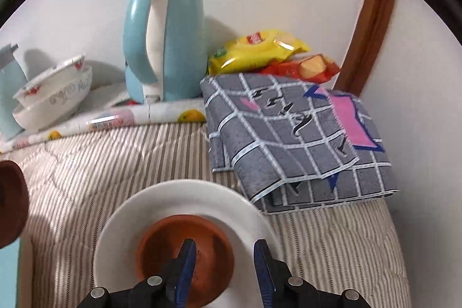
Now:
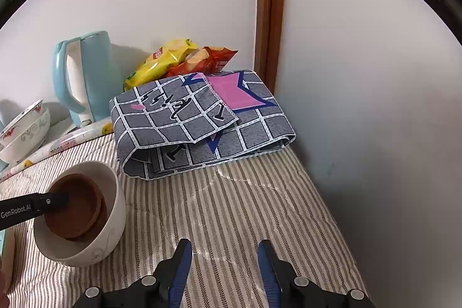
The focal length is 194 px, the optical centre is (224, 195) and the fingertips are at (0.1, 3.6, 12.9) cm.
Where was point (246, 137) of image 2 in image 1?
[361, 181]
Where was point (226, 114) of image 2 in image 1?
[348, 149]
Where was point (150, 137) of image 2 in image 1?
[291, 164]
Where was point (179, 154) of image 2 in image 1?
[301, 186]
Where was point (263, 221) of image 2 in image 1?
[371, 278]
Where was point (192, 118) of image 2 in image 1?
[315, 143]
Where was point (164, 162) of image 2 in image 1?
[287, 195]
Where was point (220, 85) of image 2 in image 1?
[340, 110]
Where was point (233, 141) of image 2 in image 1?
[349, 182]
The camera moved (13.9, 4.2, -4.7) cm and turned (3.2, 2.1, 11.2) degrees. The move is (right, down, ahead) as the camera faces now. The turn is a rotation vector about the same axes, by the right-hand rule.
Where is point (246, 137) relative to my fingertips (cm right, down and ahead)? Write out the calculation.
Match in image 1: (361, 181)
Lens distortion: too large to triangulate
Depth by eye ≈ 26.6 cm
Right of the camera ≈ 3.0 cm
Down from the camera ≈ -8.2 cm
From the fingertips = (right, down, depth) − fingertips = (3.0, -8.2, 26.6) − (0.1, 3.6, 12.9) = (2.9, -11.8, 13.7) cm
Between the fingers? no
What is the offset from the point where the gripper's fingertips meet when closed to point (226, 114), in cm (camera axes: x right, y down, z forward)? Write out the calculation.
Match in image 1: (348, 149)
Lens distortion: too large to triangulate
Depth by eye ≈ 26.8 cm
Right of the camera ≈ 0.3 cm
Down from the camera ≈ -11.9 cm
From the fingertips = (right, down, depth) − fingertips = (0.3, -11.9, 26.8) − (0.1, 3.6, 12.9) = (0.2, -15.5, 13.9) cm
Between the fingers? no
